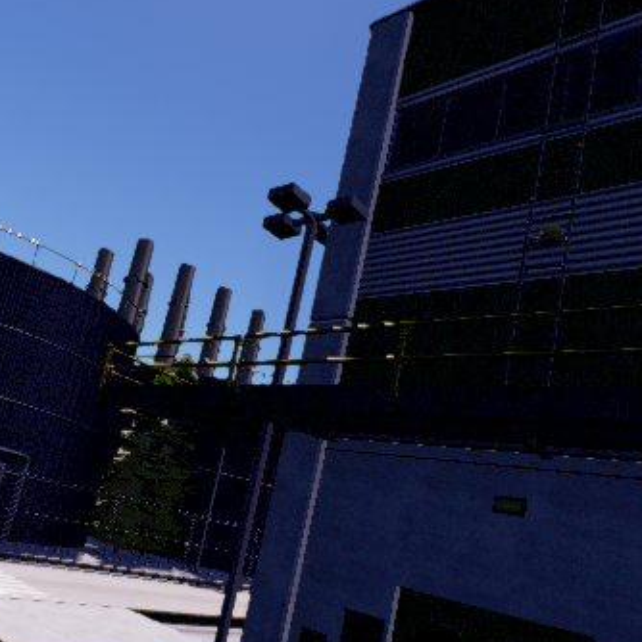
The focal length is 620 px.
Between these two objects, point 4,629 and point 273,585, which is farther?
point 273,585

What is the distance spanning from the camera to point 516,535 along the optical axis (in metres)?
9.75

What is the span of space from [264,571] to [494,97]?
1045cm

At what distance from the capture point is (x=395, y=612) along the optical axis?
1032cm

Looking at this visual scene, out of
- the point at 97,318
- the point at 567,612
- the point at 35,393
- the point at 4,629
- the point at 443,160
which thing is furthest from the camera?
the point at 97,318

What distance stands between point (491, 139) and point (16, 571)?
1779 cm

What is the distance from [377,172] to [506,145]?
2649mm

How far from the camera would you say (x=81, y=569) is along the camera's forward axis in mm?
21453

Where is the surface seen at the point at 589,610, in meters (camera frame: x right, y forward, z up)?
(3.68, 8.82, -4.09)

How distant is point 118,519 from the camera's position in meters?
30.6

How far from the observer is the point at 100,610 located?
539 inches

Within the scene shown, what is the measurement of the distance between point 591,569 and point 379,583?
3.31 meters

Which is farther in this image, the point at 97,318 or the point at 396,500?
the point at 97,318

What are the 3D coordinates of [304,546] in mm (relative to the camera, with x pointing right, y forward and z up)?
(-335, 11613, -4437)

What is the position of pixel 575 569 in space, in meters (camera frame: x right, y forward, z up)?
(3.59, 9.13, -3.63)

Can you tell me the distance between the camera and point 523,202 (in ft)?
40.0

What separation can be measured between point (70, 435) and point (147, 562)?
839cm

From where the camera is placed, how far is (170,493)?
34624 mm

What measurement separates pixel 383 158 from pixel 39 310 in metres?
18.9

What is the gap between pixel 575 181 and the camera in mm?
11556

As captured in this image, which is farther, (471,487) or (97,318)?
(97,318)

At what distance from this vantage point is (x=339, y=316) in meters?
13.3

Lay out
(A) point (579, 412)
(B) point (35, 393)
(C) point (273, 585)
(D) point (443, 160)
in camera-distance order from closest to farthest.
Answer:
1. (A) point (579, 412)
2. (C) point (273, 585)
3. (D) point (443, 160)
4. (B) point (35, 393)
